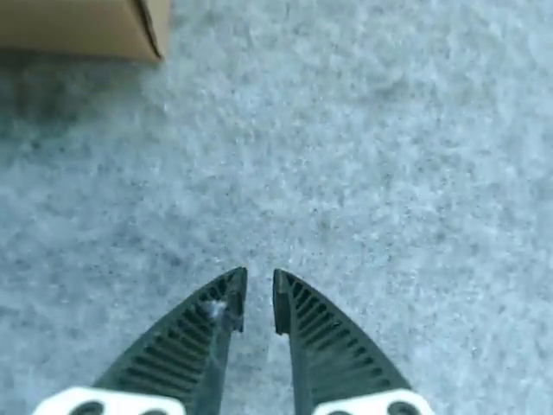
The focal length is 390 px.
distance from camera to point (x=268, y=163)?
13.9 cm.
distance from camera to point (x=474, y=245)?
14.2 cm.
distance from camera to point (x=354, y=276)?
13.7 cm.
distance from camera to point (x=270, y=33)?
14.4 cm.
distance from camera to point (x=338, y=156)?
14.1 cm.
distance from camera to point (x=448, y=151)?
14.5 cm.
